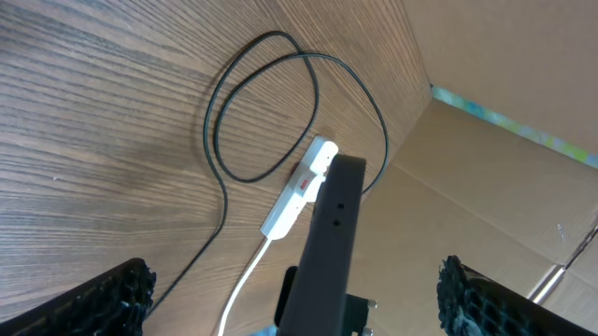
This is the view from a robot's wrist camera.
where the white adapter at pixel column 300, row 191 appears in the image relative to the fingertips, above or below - above
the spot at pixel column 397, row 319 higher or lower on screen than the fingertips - lower
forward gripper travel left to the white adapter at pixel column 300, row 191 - 36.5 centimetres
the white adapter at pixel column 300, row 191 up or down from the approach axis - down
